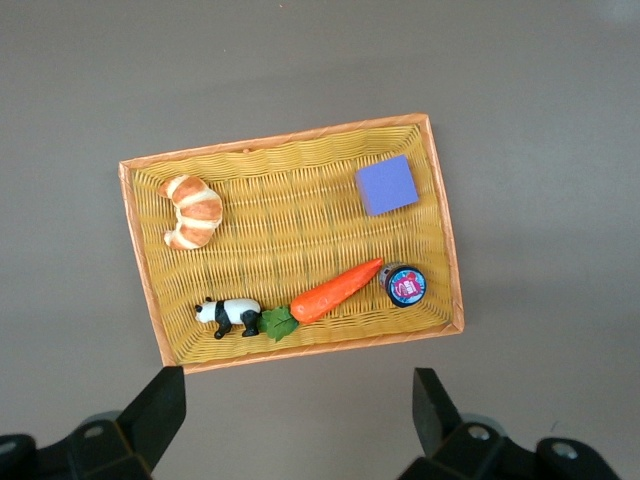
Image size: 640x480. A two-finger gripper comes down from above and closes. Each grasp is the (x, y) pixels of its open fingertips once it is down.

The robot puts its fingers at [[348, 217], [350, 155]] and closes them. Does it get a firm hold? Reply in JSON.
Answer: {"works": false, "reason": "slips"}

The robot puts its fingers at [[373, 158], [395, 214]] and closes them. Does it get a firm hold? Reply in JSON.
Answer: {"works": true}

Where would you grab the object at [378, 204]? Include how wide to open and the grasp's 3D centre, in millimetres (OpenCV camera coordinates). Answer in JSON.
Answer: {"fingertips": [[353, 197], [414, 177]], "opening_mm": 85, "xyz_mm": [80, -75, 509]}

